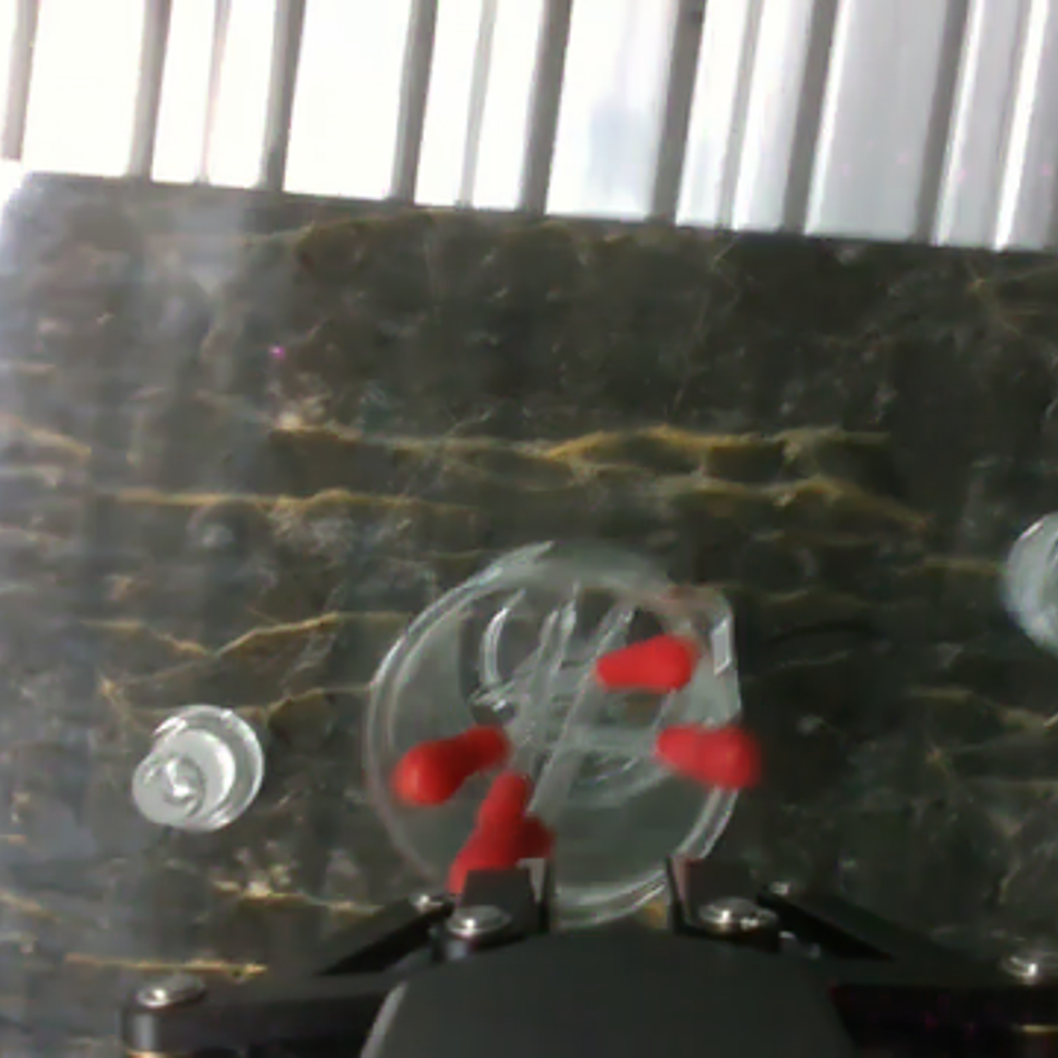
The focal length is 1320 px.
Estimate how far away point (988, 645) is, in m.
0.40
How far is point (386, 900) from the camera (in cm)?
40.4
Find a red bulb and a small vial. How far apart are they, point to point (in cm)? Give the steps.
Red bulb: pixel (715, 753), depth ≈ 32.1 cm
Small vial: pixel (198, 774), depth ≈ 40.1 cm
Difference across the image ≈ 15.2 cm
Depth difference = 40.1 − 32.1 = 8.0 cm
Total distance = √(difference across the image² + depth difference²) = √(15.2² + 8.0²) = 17.2 cm
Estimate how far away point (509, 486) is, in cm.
39.8
